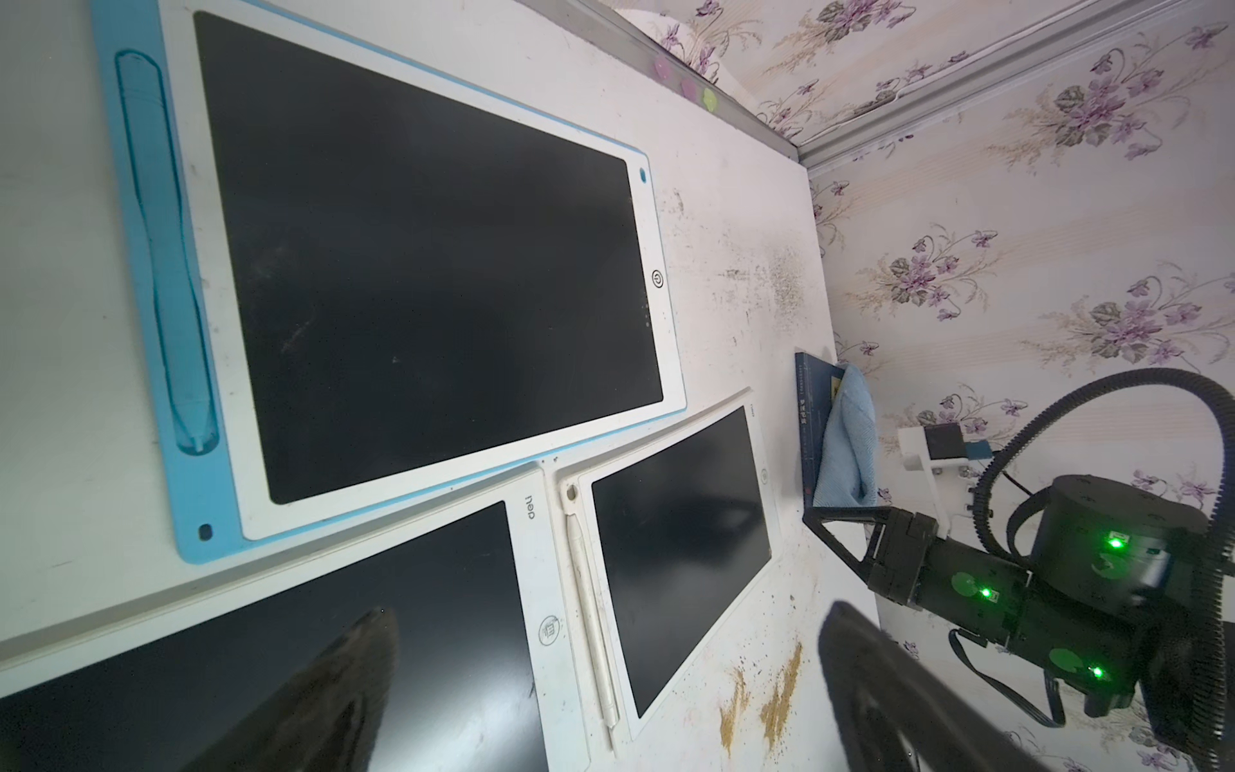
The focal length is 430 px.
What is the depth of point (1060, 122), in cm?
50.8
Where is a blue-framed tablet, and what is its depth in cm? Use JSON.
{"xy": [396, 258], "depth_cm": 19.4}
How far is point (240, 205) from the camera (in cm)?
15.7
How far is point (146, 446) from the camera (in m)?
0.14
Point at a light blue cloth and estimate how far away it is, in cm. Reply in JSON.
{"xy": [851, 438], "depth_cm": 49.8}
